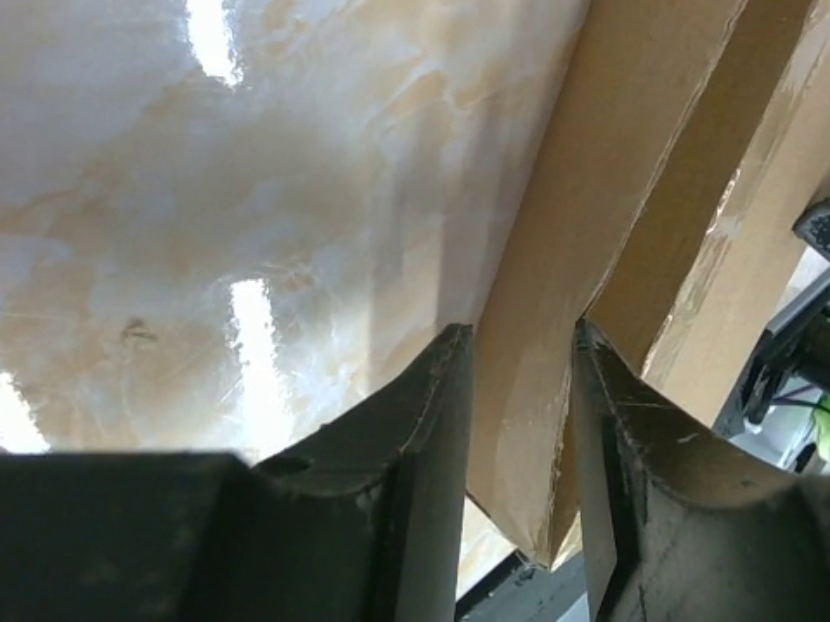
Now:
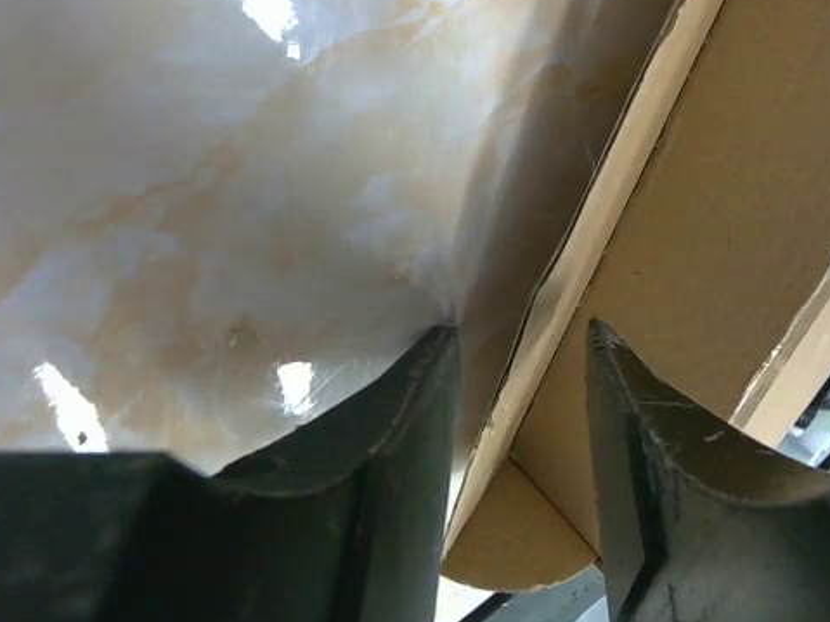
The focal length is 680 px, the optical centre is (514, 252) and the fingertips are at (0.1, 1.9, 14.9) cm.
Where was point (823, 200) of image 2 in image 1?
[694, 177]
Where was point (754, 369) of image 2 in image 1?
[651, 341]
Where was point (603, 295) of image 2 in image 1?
[513, 282]
